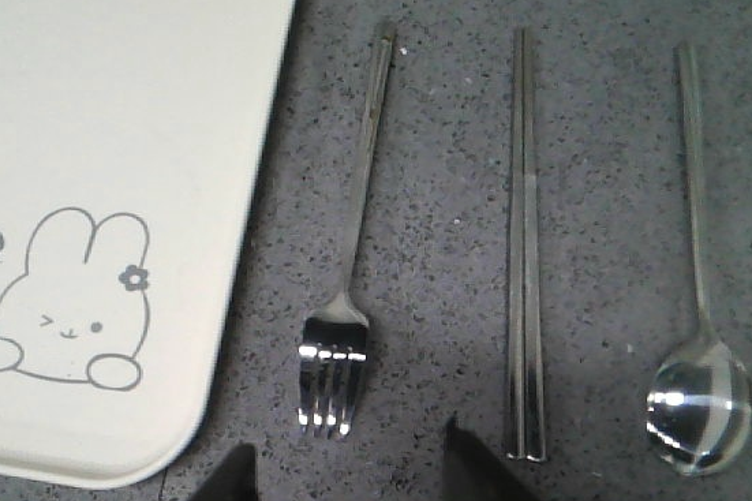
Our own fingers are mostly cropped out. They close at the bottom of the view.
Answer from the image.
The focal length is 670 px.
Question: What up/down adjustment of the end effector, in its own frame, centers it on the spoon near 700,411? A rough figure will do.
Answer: The up/down move of the end effector in its own frame that lines it up with the spoon near 700,411 is 5 centimeters down.

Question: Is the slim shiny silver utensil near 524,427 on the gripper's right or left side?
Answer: To reach the slim shiny silver utensil near 524,427, the hand has to go right.

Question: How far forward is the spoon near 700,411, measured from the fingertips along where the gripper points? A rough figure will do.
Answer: Moving straight along its axis, the tool tip reaches the level of the spoon near 700,411 after 12 centimeters.

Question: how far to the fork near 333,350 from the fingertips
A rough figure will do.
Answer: The distance from the fingertips to the fork near 333,350 is 13 centimeters.

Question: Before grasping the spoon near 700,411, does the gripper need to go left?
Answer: No.

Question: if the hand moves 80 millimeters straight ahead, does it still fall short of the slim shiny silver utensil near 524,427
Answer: Yes.

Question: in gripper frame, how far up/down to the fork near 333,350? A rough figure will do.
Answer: The TCP, moving up or down in gripper coordinates to center on the fork near 333,350, needs to go 3 centimeters down.

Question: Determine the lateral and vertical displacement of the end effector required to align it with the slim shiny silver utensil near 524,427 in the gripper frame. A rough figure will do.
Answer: The in-plane displacement from the gripper axis to the slim shiny silver utensil near 524,427 amounts to 6 centimeters to the right and 6 centimeters down.

